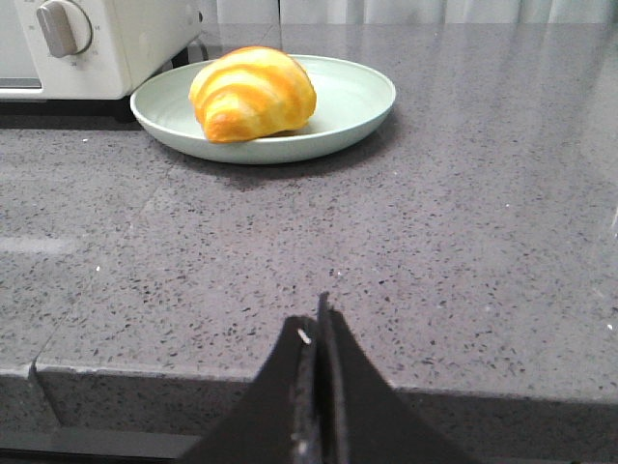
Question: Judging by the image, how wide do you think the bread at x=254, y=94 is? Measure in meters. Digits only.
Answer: 0.076

